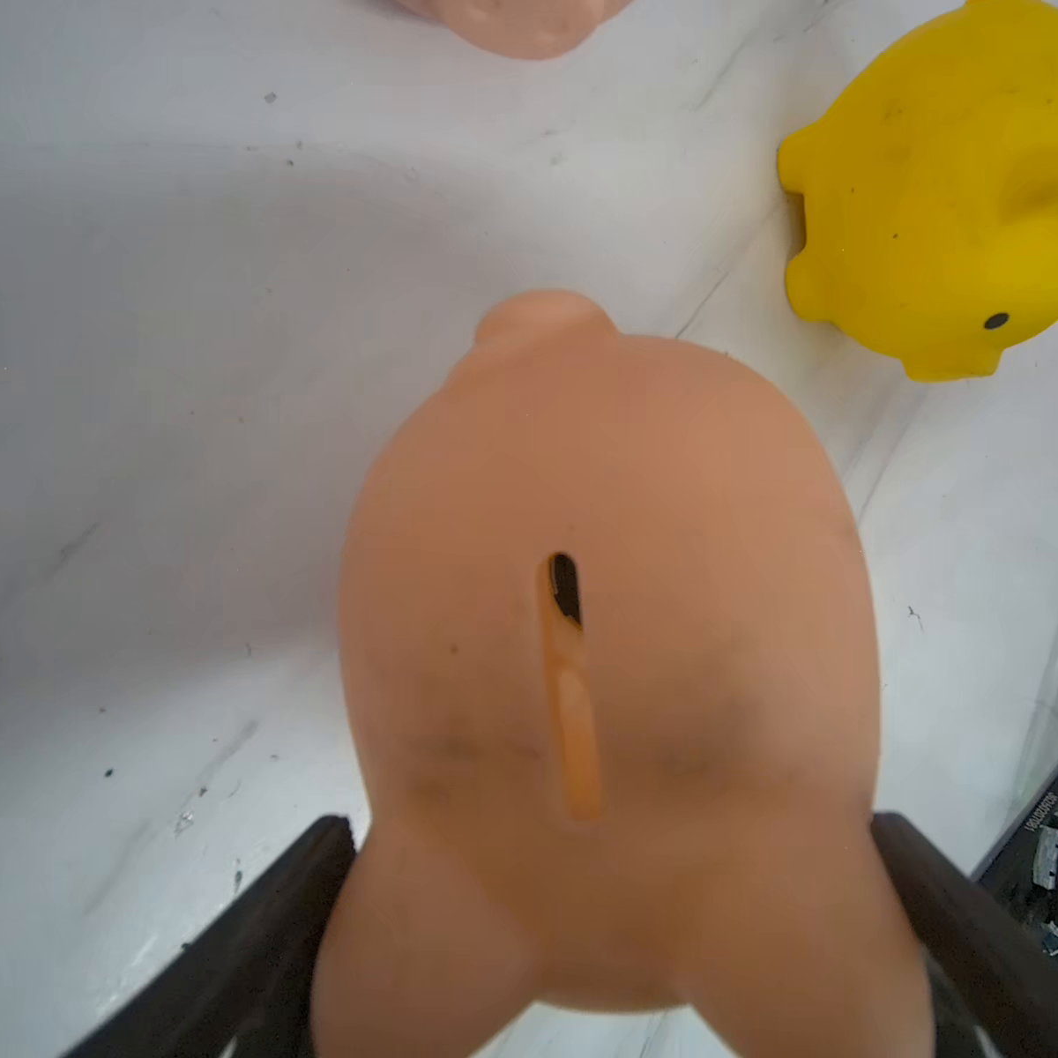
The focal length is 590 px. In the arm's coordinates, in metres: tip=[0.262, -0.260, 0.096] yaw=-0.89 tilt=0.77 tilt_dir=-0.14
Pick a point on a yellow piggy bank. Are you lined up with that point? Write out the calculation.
Yellow piggy bank: at (956, 170)
Spot straight below the gripper: (611, 850)
Gap right in the image ≈ 0.138 m
Gap up in the image ≈ 0.152 m
Image right, in the arm's axes = (cos(yaw), sin(yaw)) = (cos(-0.89), sin(-0.89)) = (0.629, -0.777)
Image up, in the arm's axes = (-sin(yaw), cos(yaw)) = (0.777, 0.629)
Move = gap right × image right + gap up × image up = 0.138 × (0.629, -0.777) + 0.152 × (0.777, 0.629) = (0.205, -0.012) m
Goal = tip + move = (0.262, -0.260) + (0.205, -0.012) = (0.467, -0.272) m
Length of the move = √(0.205² + (-0.012)²) = 0.205 m
Lined up (within 0.02 m)? 0.205 ≥ 0.02, so no
